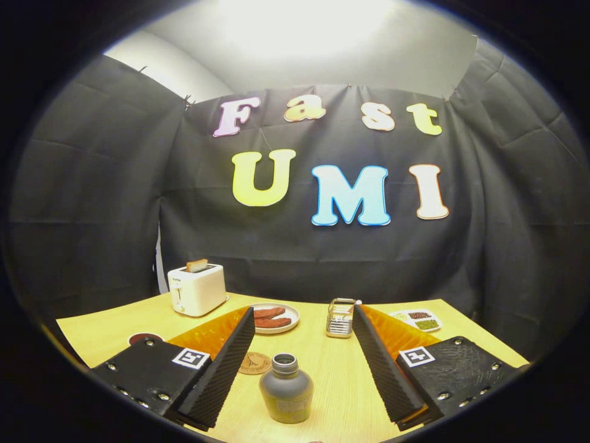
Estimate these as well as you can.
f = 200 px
So how much further back is the white toaster @ column 196, row 288 than the wooden table @ column 336, row 370, then in inches? Just the number. -> 9.7
I need to know if the round coaster @ column 255, row 363 is closer than 5 inches to the camera. True or false? -> False.
For this image, determine the depth of pixel column 353, row 166. (in inches) Just the number. -> 32.2
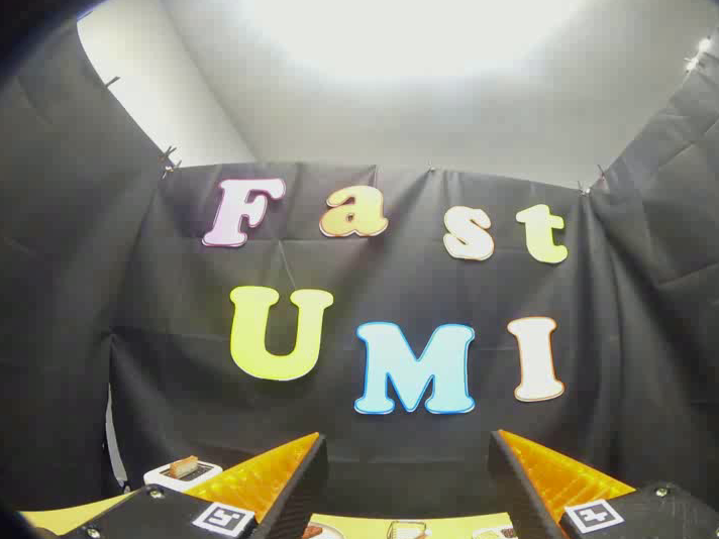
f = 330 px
So how much further back is pixel column 403, row 127 than pixel column 190, row 301, then in inches? Just the number. -> 67.3
I need to know if pixel column 427, row 189 is closer than 24 inches to the camera. True or false? -> False.
For this image, determine the depth of pixel column 574, row 272. (in inches) Just the number. -> 36.7
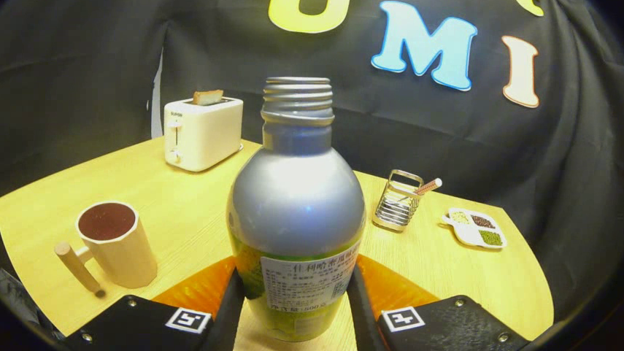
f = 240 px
So how much further back is the small white dish @ column 474, row 228 than the beige cup @ column 117, row 244, then in inches? Just the number. -> 10.3
I need to know if the wooden table @ column 174, row 197 is closer than 25 inches to the camera. True or false? -> True.
For this image, determine the depth of the white toaster @ column 203, row 132. (in inches) Just the number. -> 18.8
